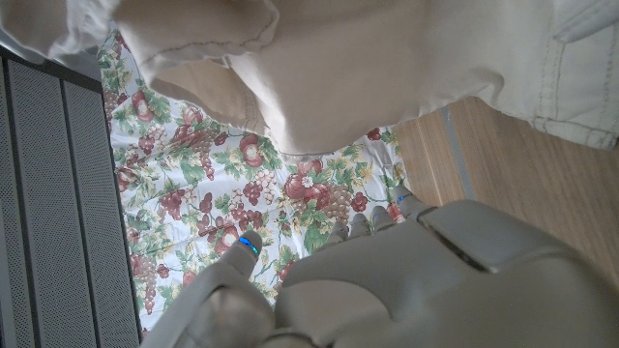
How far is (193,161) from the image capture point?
0.619 metres

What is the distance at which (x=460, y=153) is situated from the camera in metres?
0.253

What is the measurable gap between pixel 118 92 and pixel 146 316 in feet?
2.166

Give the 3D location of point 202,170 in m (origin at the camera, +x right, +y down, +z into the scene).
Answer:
(-0.314, -0.038, 0.624)

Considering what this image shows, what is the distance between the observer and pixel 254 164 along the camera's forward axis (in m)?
0.584

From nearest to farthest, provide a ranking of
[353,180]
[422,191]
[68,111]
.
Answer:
[422,191], [353,180], [68,111]

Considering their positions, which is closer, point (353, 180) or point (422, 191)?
point (422, 191)

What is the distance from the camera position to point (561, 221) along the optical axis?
0.146 metres

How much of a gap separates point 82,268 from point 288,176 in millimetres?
954

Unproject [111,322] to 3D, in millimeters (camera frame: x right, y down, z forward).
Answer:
(-817, 520, 883)

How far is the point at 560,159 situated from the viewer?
13.7 cm

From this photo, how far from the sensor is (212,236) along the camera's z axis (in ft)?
1.988

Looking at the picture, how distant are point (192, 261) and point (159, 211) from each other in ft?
0.593

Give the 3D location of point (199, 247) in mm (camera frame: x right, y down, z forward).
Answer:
(-316, 165, 611)

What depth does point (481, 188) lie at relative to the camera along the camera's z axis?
0.231 m

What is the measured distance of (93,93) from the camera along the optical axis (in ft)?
3.881

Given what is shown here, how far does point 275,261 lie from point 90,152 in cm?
114.6

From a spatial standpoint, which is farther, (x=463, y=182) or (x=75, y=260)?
(x=75, y=260)

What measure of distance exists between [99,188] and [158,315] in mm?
740

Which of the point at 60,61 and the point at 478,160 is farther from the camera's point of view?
the point at 60,61

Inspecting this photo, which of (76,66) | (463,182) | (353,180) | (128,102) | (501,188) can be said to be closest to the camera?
(501,188)

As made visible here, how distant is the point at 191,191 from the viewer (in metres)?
0.636

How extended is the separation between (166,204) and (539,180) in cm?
77.4
